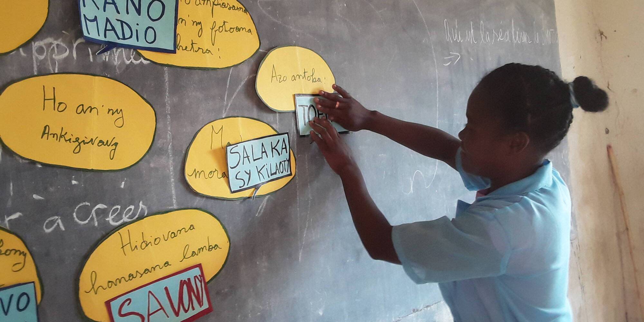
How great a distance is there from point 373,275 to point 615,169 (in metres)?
1.57

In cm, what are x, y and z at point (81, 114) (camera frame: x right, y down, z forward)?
(-39, -8, 62)

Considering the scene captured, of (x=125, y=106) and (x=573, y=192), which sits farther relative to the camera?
(x=573, y=192)

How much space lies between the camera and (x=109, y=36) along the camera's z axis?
64 centimetres

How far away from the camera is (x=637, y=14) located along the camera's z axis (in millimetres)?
1740

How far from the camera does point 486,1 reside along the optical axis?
131 cm

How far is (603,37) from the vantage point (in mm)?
1838

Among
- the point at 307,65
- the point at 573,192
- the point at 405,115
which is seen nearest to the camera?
the point at 307,65

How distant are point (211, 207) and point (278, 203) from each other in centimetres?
16

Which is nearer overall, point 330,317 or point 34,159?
point 34,159

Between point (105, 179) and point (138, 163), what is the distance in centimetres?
6

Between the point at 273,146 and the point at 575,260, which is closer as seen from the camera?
the point at 273,146

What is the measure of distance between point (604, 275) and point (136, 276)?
6.77 ft

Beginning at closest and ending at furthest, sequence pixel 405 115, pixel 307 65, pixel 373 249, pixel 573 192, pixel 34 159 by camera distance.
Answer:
pixel 34 159
pixel 373 249
pixel 307 65
pixel 405 115
pixel 573 192

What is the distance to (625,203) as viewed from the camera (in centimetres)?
188

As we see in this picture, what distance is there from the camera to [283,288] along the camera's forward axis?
864 millimetres

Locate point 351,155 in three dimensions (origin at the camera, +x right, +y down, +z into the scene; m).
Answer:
(0.07, -0.01, 0.89)

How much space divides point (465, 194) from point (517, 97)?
1.96ft

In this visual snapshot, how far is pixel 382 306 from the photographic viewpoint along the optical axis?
104cm

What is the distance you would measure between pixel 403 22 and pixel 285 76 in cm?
43

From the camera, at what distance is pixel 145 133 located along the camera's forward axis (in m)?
0.68

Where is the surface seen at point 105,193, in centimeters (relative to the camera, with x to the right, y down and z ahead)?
(-37, 6, 65)

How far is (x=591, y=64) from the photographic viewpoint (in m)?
1.80
